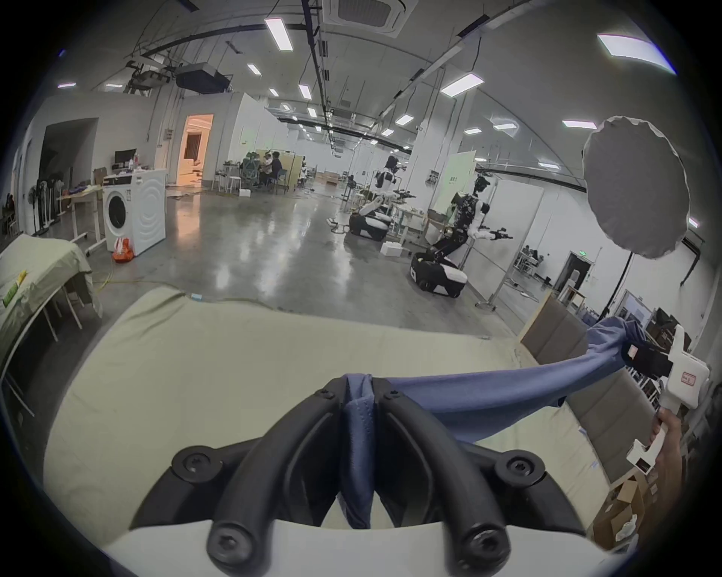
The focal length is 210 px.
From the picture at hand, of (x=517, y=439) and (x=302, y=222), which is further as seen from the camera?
(x=302, y=222)

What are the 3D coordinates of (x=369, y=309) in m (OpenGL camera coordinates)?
(0.076, -0.178, -1.859)

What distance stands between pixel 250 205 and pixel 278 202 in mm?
855

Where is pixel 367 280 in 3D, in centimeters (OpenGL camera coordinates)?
(7.5, 9.4, -234.4)

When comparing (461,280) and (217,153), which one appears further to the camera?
(217,153)

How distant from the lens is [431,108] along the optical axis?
169.34 inches

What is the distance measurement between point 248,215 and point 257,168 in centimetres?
277.9

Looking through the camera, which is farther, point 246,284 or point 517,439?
point 246,284

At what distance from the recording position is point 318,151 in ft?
20.725

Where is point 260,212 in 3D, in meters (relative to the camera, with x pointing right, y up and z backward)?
(-1.923, 1.475, -3.661)

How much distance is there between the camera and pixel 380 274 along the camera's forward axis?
2590 mm

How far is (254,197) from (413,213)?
401.1 cm

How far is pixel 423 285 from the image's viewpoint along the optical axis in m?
2.488

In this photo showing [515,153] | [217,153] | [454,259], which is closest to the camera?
[454,259]

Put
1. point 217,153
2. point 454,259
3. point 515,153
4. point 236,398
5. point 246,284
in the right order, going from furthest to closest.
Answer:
1. point 515,153
2. point 217,153
3. point 454,259
4. point 246,284
5. point 236,398

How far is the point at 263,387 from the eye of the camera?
1.588 feet

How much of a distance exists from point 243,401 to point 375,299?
1.668m

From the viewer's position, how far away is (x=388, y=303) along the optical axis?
203.8 centimetres

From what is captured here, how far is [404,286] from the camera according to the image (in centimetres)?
247.5

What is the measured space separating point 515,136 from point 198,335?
388.47 inches

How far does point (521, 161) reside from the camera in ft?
19.439

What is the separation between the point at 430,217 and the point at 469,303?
5.513 ft

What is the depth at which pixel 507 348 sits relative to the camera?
38.59 inches
